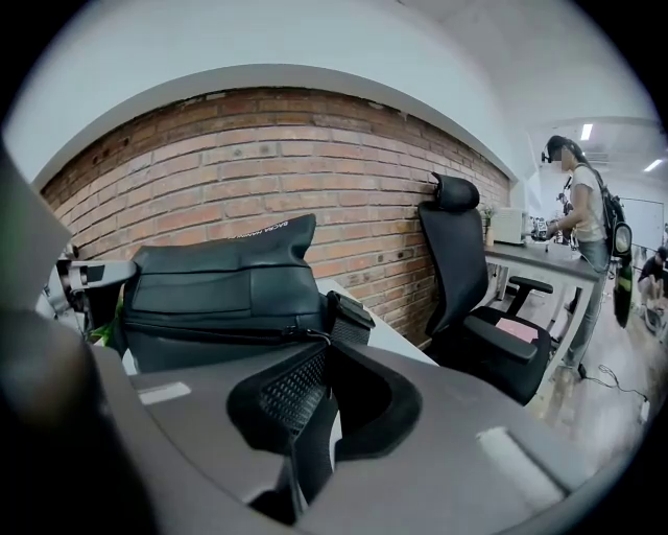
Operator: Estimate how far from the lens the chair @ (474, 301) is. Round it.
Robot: ~25 in
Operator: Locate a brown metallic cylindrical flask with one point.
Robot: no brown metallic cylindrical flask visible
